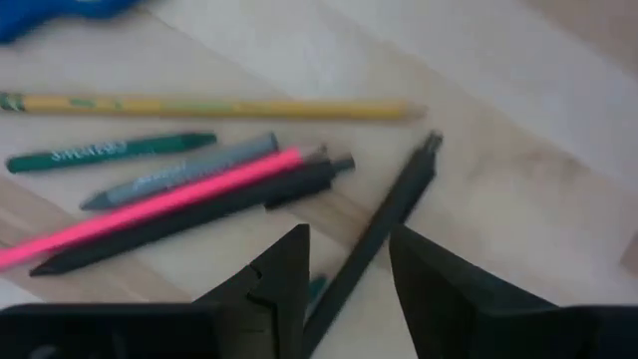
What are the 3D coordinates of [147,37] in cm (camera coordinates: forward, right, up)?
(14.1, -7.6, 6.3)

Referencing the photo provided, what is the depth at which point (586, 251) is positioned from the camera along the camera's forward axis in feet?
0.474

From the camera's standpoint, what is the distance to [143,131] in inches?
5.59

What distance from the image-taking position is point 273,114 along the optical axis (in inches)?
5.56

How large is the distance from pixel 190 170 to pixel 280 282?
0.091 metres

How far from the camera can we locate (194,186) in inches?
5.45

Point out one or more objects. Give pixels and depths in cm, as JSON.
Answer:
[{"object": "pink pen", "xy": [159, 208], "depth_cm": 13.7}, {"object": "grey crayon", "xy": [184, 172], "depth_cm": 13.9}, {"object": "green crayon", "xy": [110, 150], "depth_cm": 13.8}, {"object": "black pen", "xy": [374, 239], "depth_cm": 14.0}, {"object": "yellow pencil", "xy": [208, 106], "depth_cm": 14.0}]

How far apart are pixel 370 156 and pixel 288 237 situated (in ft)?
0.212

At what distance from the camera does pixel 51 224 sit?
0.143 m

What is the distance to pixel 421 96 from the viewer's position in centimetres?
14.2

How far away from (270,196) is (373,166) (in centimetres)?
4.7

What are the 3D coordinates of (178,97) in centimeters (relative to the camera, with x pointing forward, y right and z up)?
(14.2, -6.2, 3.7)

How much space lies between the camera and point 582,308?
3.8cm

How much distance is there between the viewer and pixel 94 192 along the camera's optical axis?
143mm

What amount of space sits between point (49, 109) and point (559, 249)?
0.234 meters
